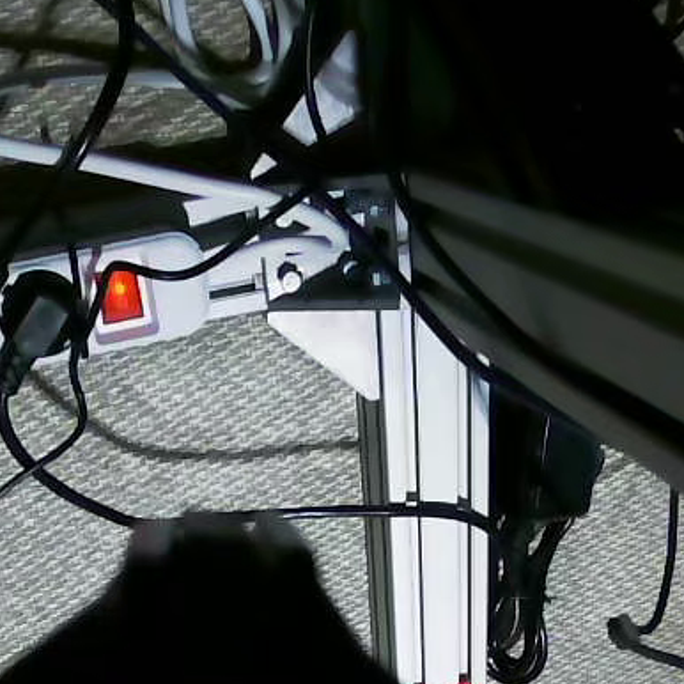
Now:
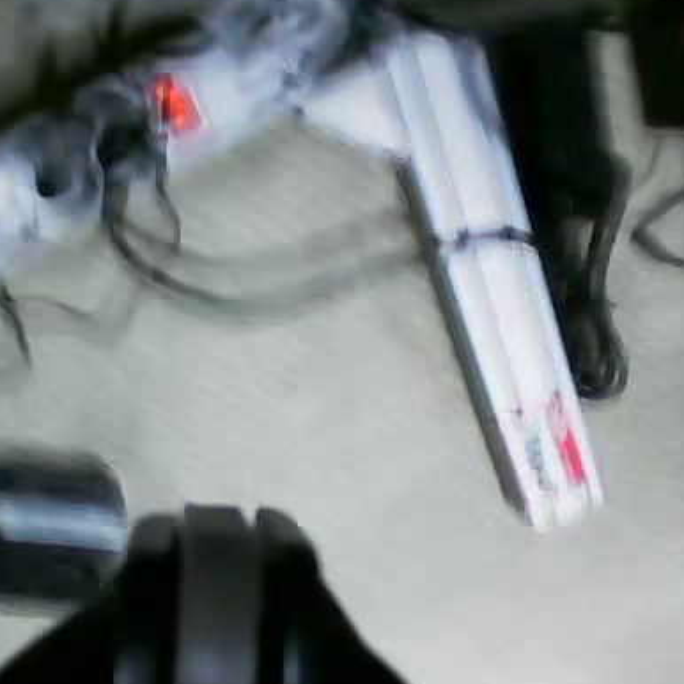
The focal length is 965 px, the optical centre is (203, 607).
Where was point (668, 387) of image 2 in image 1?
[578, 676]
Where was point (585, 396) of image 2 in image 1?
[495, 678]
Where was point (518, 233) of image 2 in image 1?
[473, 512]
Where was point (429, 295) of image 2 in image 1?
[360, 549]
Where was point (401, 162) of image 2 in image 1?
[369, 403]
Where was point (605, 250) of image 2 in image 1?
[558, 548]
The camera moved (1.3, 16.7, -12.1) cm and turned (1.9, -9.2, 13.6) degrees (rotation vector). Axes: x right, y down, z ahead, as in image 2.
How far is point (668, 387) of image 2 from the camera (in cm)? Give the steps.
Match in image 1: (578, 676)
Lens distortion: small
With the camera's turn undone = (578, 676) rotated by (-1.9, 9.2, -13.6) degrees = (780, 598)
Disparity in y = 598 - 387 = 211 px
Pixels from centre = 598 - 607 = -9 px
Depth = (focal length × move down - pixels from centre × move ahead) / disparity = (965 × 16.7 - (-9) × (-12.1)) / 211 = (16115.5 - 108.9) / 211 = 16006.6 / 211 = 75.9 cm
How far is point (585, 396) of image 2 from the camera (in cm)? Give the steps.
Match in image 1: (495, 678)
Lens distortion: small
With the camera's turn undone = (495, 678) rotated by (-1.9, 9.2, -13.6) degrees = (687, 621)
Disparity in y = 621 - 396 = 225 px
Pixels from centre = 621 - 607 = 14 px
Depth = (focal length × move down - pixels from centre × move ahead) / disparity = (965 × 16.7 - 14 × (-12.1)) / 225 = (16115.5 - (-169.4)) / 225 = 16284.9 / 225 = 72.4 cm
